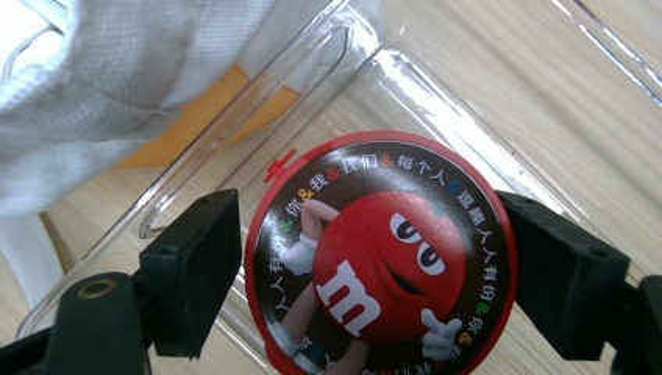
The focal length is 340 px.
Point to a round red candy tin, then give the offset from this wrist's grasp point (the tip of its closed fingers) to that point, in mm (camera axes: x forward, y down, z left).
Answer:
(378,264), offset (-45, 9, -1)

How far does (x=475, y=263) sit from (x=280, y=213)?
0.133 ft

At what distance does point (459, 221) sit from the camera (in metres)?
0.07

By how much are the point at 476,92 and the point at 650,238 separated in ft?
0.35

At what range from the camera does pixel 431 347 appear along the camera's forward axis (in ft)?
0.22

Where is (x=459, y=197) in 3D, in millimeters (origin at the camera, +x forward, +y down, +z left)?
(68, 2, -26)

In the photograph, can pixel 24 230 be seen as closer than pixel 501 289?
No

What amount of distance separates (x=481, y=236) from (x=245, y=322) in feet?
0.41

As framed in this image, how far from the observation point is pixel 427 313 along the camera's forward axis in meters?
0.07

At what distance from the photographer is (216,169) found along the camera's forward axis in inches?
6.20

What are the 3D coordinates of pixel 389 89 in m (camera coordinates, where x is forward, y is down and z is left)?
(0.160, -0.046, -0.028)

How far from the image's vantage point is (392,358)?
6.8 centimetres

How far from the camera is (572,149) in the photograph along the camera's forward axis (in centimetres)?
16.0

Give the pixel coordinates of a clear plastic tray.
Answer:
(344,47)

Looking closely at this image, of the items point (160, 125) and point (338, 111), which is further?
point (338, 111)

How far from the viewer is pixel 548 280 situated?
69 mm

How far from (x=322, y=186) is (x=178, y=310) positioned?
36mm

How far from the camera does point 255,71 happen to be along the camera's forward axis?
0.10 meters

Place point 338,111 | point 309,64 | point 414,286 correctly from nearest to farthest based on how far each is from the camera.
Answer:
1. point 414,286
2. point 309,64
3. point 338,111
